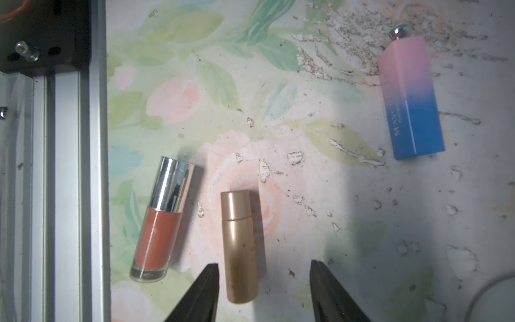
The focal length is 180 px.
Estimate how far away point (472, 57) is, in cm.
12.8
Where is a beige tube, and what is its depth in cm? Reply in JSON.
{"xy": [236, 219], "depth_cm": 11.2}
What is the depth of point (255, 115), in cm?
13.4
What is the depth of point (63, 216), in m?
0.138
